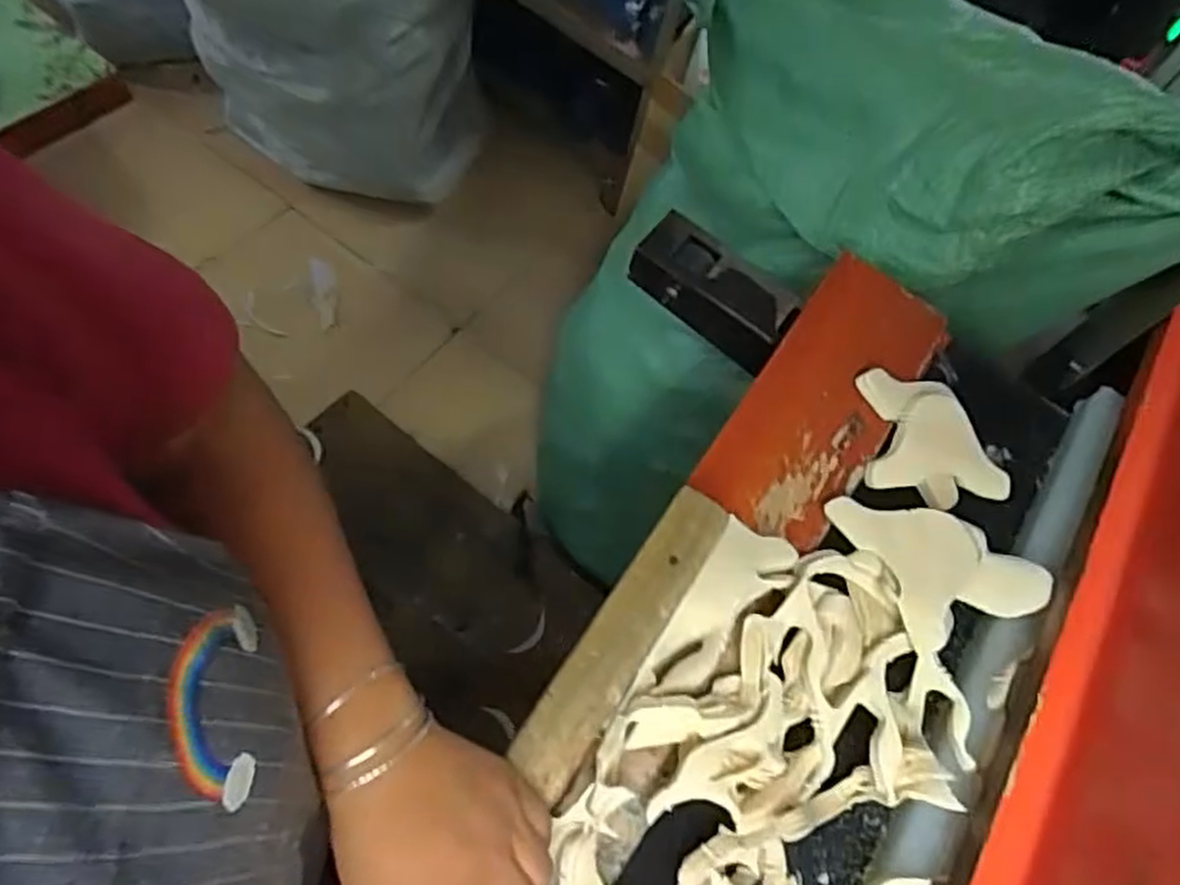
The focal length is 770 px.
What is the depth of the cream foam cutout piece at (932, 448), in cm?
62.4
